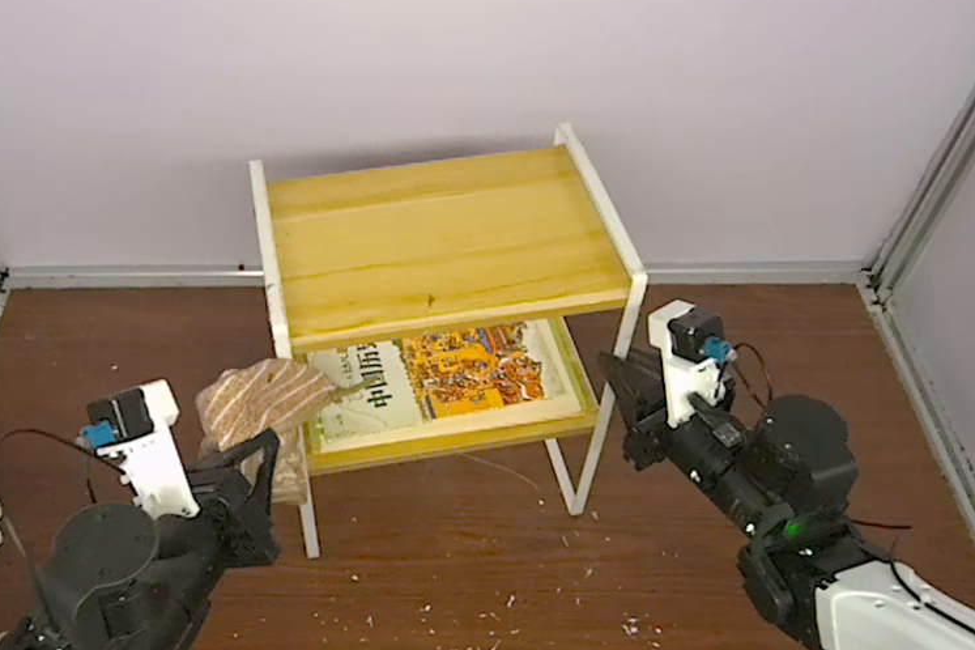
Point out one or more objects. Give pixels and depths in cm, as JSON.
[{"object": "white metal yellow wood bookshelf", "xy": [450, 305], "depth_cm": 75.3}, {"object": "beige striped cloth", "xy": [242, 403], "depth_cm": 67.8}, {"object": "illustrated picture book", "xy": [507, 370], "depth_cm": 91.6}]
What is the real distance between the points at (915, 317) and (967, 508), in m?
0.289
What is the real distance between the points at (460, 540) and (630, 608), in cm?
18.2
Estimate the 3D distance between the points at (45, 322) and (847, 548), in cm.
94.3
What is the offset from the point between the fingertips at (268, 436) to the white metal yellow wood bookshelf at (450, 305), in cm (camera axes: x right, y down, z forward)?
13.9, -10.0, 4.8
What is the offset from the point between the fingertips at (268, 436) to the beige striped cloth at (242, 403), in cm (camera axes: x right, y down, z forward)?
-1.5, -2.6, -2.7
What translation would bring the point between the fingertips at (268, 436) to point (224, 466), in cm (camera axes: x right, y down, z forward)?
-2.2, 1.5, -6.6
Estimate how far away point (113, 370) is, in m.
1.157
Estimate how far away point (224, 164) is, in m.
0.827
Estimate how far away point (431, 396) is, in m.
0.895
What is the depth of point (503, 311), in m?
0.754
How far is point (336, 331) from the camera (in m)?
0.735
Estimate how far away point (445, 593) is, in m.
0.956
